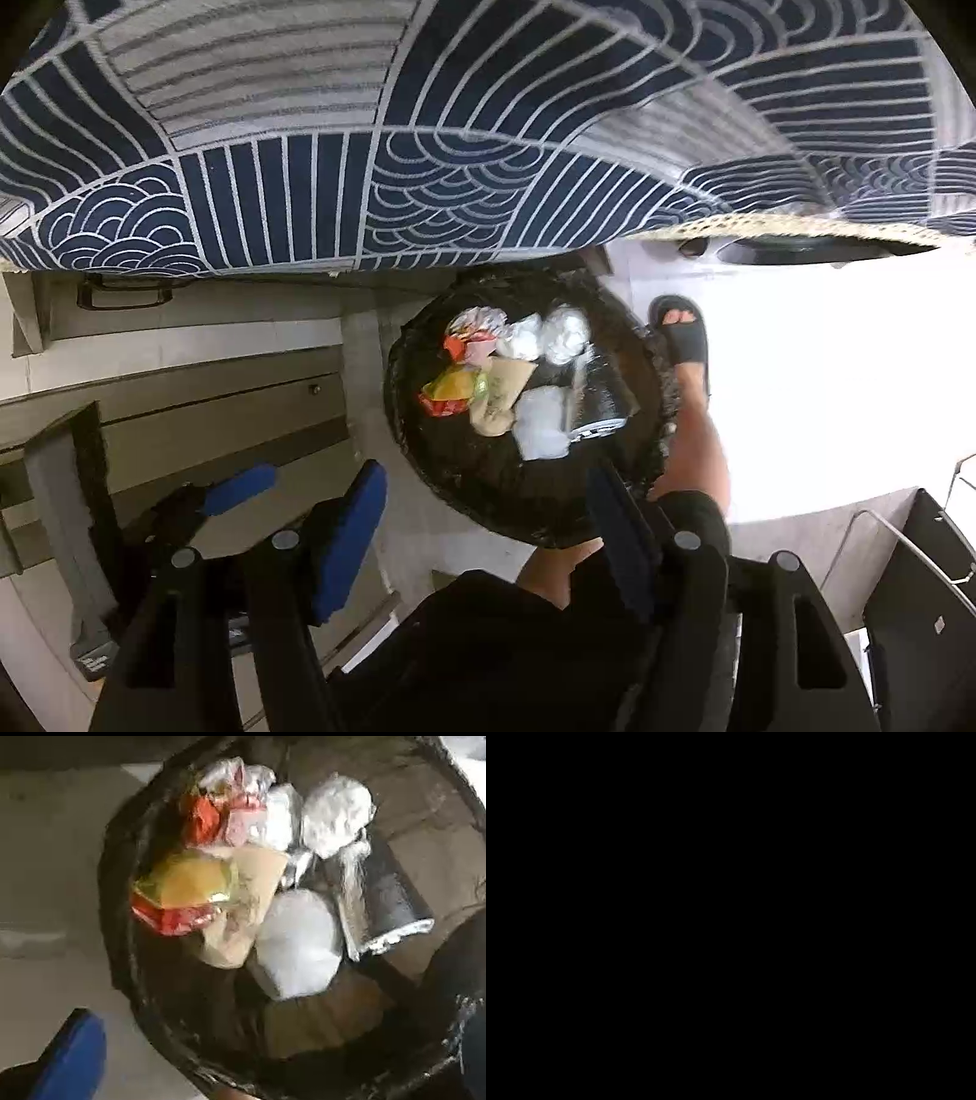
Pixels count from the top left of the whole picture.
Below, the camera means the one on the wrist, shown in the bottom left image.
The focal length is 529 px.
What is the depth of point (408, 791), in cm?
34.4
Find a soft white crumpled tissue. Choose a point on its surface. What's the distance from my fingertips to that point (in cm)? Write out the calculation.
Where the fingertips would meet: pixel (286, 1016), depth ≈ 13.1 cm
Soft white crumpled tissue: pixel (298, 945), depth ≈ 36.4 cm
Ahead = object depth - fingertip depth = 36.4 - 13.1 = 23.3 cm
Right of the fingertips ≈ 0.8 cm
Down from the fingertips ≈ 1.1 cm
Total distance = √(ahead² + right² + down²) = √(23.3² + 0.8² + 1.1²) = 23.3 cm
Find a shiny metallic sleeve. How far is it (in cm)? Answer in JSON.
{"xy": [375, 898], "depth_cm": 36.9}
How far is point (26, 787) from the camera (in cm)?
70.6
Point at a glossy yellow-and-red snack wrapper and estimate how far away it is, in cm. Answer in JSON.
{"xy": [187, 894], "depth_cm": 31.2}
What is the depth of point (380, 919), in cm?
36.6
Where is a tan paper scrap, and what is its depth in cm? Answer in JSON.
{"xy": [247, 907], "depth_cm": 34.2}
